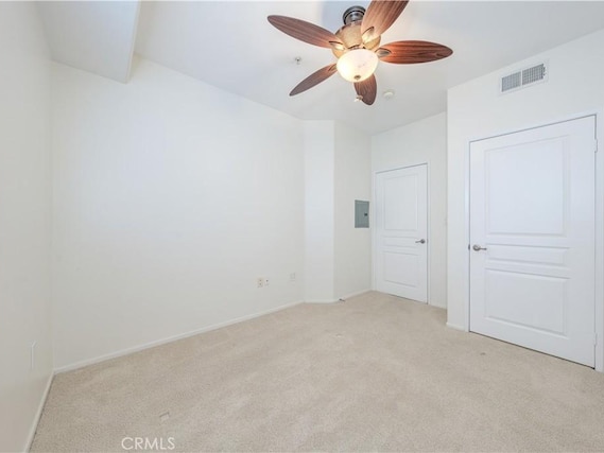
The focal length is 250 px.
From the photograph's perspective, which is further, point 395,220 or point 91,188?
point 395,220

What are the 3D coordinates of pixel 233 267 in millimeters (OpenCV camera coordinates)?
(-778, 472, 2939)

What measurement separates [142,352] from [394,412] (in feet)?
6.93

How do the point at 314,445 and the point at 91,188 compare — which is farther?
the point at 91,188

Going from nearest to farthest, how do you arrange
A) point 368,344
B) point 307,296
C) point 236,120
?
point 368,344, point 236,120, point 307,296

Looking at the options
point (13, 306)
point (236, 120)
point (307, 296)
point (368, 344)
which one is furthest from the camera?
point (307, 296)

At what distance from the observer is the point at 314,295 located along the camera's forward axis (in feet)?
11.9

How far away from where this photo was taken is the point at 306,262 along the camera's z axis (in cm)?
365

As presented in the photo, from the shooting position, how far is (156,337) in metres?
2.43

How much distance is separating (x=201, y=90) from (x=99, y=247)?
179 cm

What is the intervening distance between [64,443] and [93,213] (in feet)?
5.01

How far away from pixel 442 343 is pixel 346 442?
5.00ft

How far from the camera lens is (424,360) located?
2.07m

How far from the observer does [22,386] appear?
4.31 ft

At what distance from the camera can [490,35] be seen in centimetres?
194

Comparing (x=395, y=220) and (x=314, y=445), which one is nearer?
(x=314, y=445)

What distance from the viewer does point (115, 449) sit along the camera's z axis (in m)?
1.33

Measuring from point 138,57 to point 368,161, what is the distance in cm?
324

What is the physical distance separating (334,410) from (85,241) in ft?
7.40

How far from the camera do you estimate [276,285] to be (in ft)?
10.9

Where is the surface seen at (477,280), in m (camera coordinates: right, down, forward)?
(1.83, 0.56, 2.57)

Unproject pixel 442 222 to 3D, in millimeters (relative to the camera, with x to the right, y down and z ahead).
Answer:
(1957, -59, 3450)

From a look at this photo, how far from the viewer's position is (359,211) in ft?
13.3
